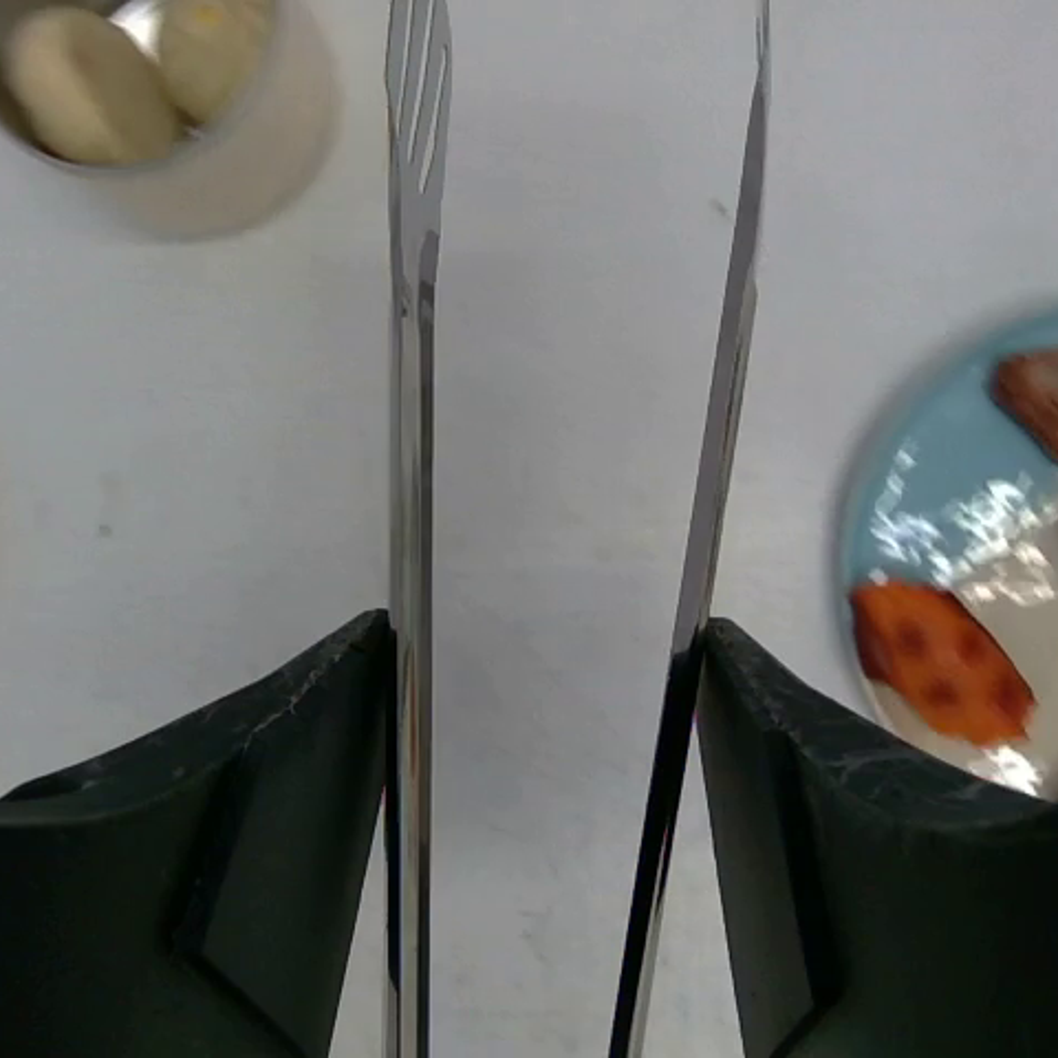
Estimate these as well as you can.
If you faced the camera, which of your ears, right or left, would be nearer to the white dumpling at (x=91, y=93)? -> Right.
A card covers exactly one half of the image, left or right. Which half must it be if the white dumpling is showing? -> Right.
